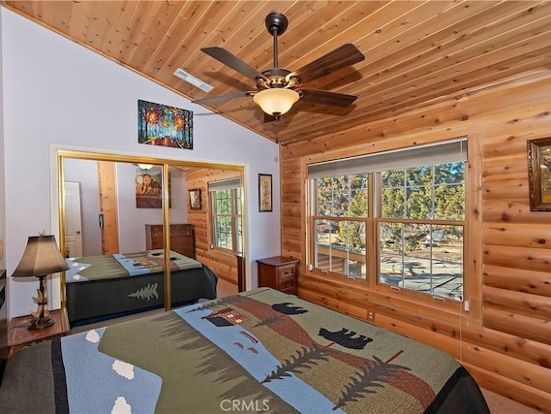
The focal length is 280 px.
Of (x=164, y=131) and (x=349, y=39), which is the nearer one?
(x=349, y=39)

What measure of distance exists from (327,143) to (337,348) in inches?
106

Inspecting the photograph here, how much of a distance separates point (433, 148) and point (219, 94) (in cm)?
229

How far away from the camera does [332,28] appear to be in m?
2.07

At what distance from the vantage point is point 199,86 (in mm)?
3095

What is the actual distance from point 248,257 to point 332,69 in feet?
9.53

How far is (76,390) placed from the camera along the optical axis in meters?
1.17

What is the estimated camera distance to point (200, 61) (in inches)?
105

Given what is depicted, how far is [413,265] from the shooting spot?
3023 millimetres

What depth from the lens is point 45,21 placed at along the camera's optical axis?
249 cm

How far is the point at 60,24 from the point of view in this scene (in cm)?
250

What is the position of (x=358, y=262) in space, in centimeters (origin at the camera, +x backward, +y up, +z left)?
(-352, -68, -101)

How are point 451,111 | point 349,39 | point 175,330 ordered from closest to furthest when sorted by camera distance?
1. point 175,330
2. point 349,39
3. point 451,111

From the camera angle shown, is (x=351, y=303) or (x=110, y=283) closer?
(x=110, y=283)

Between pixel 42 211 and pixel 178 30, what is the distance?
6.69 feet

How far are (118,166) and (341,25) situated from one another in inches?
98.5

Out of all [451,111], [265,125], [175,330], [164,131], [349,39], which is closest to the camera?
[175,330]

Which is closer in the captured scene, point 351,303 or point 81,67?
point 81,67

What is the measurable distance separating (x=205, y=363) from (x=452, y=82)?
110 inches

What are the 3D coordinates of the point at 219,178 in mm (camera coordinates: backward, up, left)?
(-3790, 378, 764)

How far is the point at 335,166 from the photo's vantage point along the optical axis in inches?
143

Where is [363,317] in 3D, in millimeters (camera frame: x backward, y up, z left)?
(-3357, -1291, -1023)

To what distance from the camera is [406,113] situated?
9.63 feet
